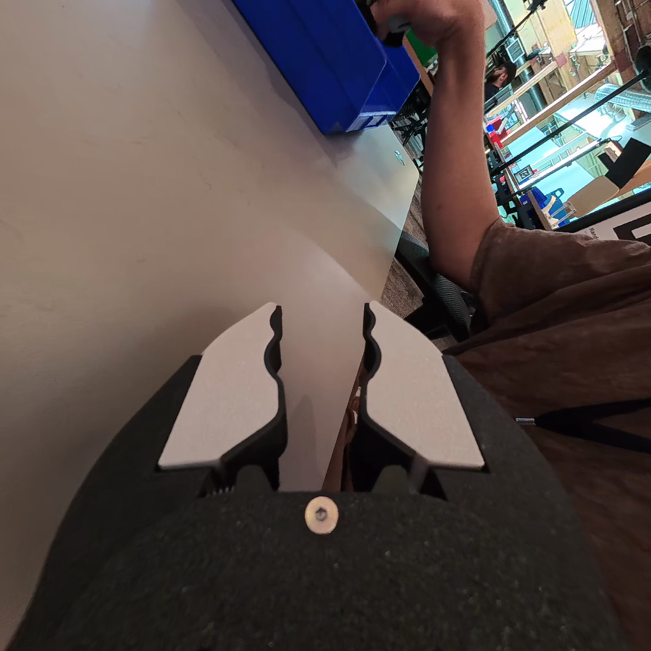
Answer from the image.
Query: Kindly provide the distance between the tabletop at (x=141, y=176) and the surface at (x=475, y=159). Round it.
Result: around 38 cm
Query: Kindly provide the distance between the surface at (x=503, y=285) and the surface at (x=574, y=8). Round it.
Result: around 742 cm
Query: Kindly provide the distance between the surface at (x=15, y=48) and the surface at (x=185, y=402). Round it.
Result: around 21 cm
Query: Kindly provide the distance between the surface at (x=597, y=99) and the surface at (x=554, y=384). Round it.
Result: around 735 cm
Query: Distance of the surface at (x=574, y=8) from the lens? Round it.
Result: around 437 cm
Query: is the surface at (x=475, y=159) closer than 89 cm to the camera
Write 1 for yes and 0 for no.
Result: 1
